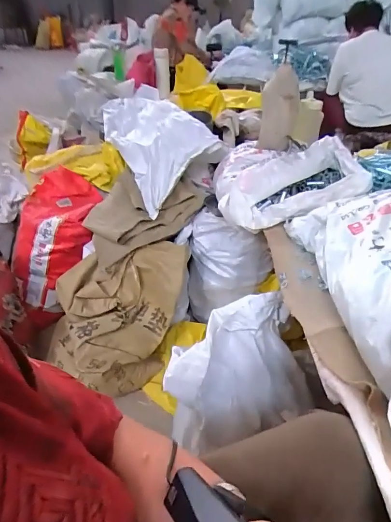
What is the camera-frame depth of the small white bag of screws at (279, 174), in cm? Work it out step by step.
Opposite edges: (217, 207), (354, 157)
Physical span across the line of sight ≈ 36.5 cm
Span in the image = √((354 - 217)² + (207 - 157)²) = 146 px
Focal length ≈ 370 px
Distance from the camera = focal length · physical span / span in the image = 370 · 36.5 / 146 = 92.5 cm
